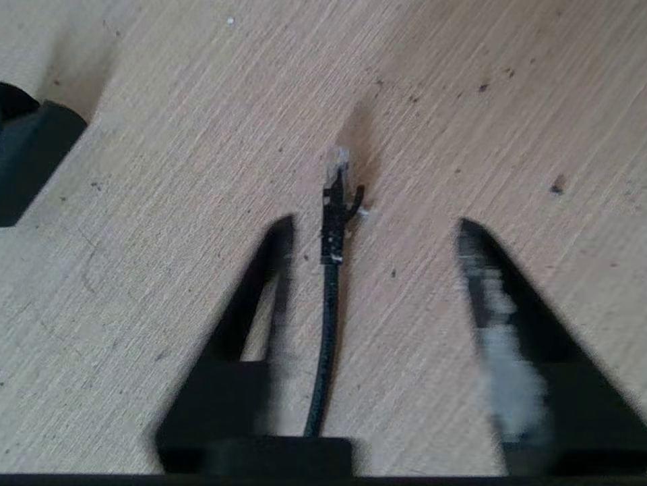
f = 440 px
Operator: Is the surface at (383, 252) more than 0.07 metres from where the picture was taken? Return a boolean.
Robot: true
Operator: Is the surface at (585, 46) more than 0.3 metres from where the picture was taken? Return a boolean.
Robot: false
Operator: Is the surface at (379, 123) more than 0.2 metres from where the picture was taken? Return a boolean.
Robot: false
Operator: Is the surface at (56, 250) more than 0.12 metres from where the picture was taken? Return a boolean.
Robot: true
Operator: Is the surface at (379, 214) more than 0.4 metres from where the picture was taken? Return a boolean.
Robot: false
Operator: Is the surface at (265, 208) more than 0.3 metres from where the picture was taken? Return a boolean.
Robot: false
